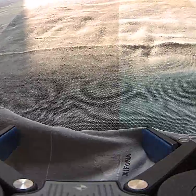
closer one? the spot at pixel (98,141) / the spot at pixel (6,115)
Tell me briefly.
The closer one is the spot at pixel (98,141).
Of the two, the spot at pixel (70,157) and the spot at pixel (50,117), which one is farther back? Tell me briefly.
The spot at pixel (50,117), I'd say.
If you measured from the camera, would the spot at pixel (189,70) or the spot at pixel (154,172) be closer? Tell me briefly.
The spot at pixel (154,172) is closer.
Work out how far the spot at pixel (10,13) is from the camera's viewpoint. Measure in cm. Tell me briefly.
43.7 cm or so.
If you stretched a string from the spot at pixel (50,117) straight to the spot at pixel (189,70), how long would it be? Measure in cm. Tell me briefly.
roughly 16.4 cm
